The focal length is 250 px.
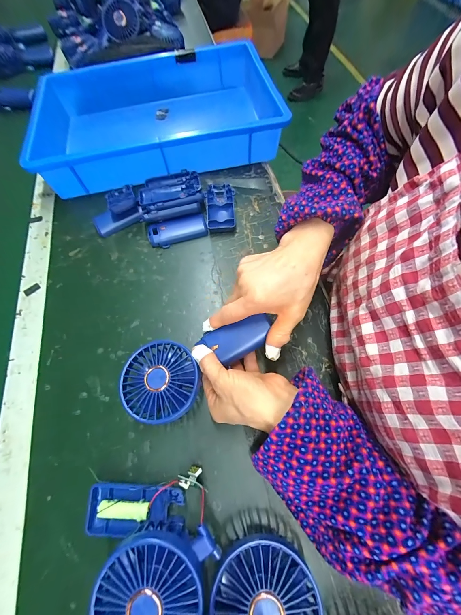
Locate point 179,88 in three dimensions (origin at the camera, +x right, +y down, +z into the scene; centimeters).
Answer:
(-11.4, -48.6, 56.2)

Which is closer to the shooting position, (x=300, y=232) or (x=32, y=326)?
(x=300, y=232)

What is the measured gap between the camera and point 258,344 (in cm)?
28.1

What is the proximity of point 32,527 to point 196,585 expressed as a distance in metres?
0.18

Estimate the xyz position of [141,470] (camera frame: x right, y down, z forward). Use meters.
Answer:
(-0.099, 0.183, 0.282)

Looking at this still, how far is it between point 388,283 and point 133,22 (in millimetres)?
893

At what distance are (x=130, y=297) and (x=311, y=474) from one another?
30.5cm

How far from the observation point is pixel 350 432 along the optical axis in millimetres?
224

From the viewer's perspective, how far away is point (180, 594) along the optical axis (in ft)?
0.66

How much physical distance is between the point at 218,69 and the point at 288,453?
719mm

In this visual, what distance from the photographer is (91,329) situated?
1.147 feet

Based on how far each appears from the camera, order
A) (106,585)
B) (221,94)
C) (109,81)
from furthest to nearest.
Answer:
(221,94) > (109,81) > (106,585)

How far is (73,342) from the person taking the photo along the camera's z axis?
33.9 centimetres

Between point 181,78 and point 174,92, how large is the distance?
3.0 cm

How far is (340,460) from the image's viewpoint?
8.11 inches

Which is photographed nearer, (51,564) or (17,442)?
(51,564)

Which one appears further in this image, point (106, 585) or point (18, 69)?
point (18, 69)

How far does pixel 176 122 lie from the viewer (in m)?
0.58

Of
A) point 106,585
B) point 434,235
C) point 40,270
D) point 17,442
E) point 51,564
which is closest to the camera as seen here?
point 434,235

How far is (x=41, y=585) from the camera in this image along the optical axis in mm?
241

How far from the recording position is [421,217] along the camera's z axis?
0.19 meters

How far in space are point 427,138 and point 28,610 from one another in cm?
54.1

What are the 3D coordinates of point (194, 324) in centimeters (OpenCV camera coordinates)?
(-5.0, 2.3, 34.8)
